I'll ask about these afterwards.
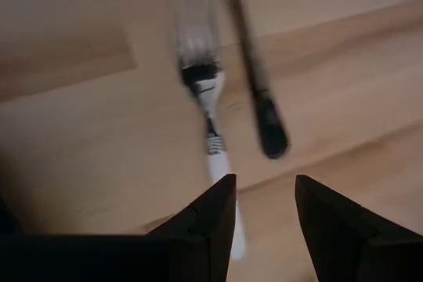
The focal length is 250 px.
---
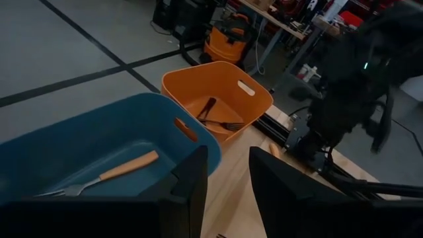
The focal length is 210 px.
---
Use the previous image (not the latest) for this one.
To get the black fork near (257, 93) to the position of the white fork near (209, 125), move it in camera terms 2.9 cm to the left, 2.0 cm down and 0.3 cm back.
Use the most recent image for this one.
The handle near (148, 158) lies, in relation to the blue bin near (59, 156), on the right side of it in the image.
